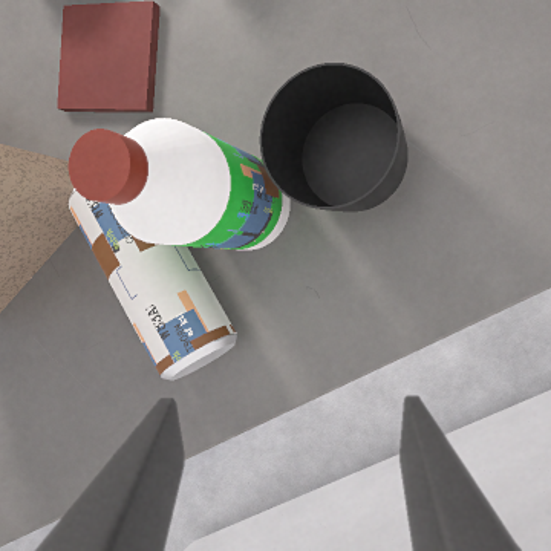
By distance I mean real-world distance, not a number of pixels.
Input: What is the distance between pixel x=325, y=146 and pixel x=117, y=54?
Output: about 165 mm
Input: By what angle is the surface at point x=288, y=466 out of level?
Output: about 0 degrees
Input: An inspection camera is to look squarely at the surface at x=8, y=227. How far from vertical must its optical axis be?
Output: about 90 degrees
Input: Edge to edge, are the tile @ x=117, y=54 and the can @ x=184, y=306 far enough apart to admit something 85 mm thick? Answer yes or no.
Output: no
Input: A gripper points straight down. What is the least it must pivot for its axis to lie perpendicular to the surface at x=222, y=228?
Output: about 90 degrees
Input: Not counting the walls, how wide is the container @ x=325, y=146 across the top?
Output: about 74 mm
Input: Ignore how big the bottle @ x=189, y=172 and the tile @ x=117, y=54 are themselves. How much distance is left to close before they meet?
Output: about 66 mm
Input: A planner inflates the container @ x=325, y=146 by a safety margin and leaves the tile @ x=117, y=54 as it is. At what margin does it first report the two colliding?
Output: about 115 mm
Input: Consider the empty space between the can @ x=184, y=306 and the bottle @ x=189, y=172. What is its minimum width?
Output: about 12 mm
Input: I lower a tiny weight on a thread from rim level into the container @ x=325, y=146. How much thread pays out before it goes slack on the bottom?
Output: about 56 mm
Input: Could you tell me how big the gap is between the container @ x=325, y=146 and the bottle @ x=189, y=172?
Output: about 9 mm
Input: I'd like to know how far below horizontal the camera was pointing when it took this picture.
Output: about 69 degrees
